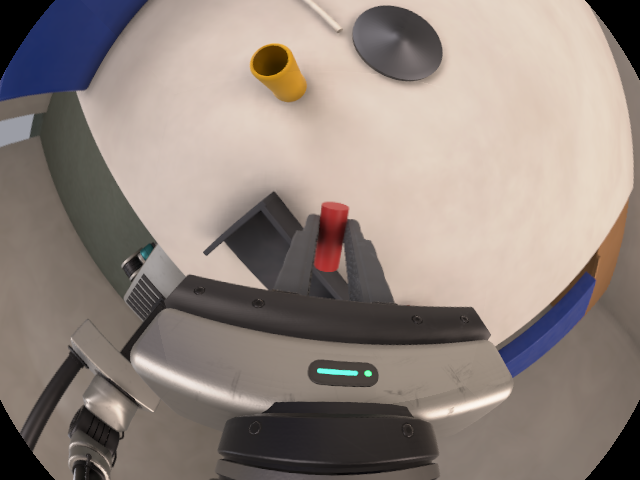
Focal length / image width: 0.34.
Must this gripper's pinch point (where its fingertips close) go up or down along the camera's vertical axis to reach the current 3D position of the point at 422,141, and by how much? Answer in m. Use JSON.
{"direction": "up", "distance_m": 0.119}

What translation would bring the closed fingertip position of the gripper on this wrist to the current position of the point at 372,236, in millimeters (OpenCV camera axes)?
(64, 6, 95)

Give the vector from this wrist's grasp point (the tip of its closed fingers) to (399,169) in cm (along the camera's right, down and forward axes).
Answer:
(9.3, -8.2, 5.3)

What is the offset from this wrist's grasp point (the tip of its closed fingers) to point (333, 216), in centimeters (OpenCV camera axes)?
(0.0, -0.9, -2.1)

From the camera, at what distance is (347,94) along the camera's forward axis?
0.22 metres

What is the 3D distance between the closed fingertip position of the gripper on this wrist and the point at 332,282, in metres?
0.10

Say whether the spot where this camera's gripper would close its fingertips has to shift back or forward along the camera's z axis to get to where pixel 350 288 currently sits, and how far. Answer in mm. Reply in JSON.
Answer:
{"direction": "back", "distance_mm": 74}

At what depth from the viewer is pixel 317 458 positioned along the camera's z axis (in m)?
0.02

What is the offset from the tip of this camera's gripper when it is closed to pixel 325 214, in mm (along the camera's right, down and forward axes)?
(-7, -11, -18)

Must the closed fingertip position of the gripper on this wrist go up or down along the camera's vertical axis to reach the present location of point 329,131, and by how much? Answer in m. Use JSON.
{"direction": "up", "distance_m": 0.124}

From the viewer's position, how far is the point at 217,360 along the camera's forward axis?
47mm

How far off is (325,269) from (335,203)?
0.07 metres

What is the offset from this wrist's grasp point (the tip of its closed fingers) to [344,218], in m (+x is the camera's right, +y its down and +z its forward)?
(0.010, -0.008, -0.016)

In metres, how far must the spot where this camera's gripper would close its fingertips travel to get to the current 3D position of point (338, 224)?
0.02

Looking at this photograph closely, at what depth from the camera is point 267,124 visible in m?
0.24

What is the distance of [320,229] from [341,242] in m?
0.02

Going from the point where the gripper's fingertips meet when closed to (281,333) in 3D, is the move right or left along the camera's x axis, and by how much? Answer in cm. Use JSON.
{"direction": "left", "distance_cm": 2.4}

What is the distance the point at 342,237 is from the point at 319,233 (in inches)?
0.86

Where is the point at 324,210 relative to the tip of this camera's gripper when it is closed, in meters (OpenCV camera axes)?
(-0.008, -0.015, -0.018)

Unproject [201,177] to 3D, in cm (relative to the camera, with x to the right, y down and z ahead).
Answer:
(-17.5, -9.2, 27.6)
